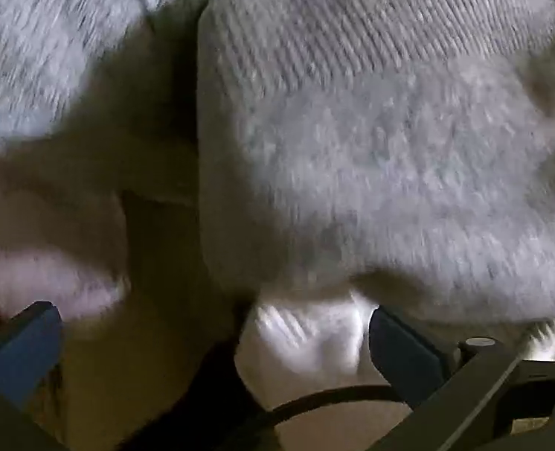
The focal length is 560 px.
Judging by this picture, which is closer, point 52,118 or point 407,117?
point 407,117

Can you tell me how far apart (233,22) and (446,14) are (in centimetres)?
9.2

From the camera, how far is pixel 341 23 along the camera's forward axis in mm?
210

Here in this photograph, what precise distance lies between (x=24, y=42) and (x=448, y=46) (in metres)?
0.181

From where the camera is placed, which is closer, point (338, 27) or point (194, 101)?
point (338, 27)

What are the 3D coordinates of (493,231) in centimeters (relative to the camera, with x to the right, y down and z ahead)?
(8.8, 0.3, 21.5)

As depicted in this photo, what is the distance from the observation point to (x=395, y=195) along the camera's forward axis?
8.00 inches

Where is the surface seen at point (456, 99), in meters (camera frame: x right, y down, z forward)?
(0.072, -0.048, 0.208)

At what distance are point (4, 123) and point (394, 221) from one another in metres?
0.179

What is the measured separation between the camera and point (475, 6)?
0.737ft

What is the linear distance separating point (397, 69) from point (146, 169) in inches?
5.89

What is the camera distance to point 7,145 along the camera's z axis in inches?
10.08

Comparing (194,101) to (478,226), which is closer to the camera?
(478,226)

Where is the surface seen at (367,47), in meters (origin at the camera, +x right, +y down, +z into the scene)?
(0.036, -0.068, 0.207)

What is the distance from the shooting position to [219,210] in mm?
213

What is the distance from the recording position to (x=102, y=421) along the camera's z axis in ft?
0.931

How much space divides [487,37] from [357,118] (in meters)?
0.080

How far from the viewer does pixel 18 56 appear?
217mm

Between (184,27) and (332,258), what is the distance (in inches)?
5.12

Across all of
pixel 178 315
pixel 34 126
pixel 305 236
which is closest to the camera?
pixel 305 236

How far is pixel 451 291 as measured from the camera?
0.699ft

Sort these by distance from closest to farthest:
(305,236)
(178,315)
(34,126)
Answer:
(305,236) < (34,126) < (178,315)

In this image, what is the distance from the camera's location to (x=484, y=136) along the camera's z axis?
212mm
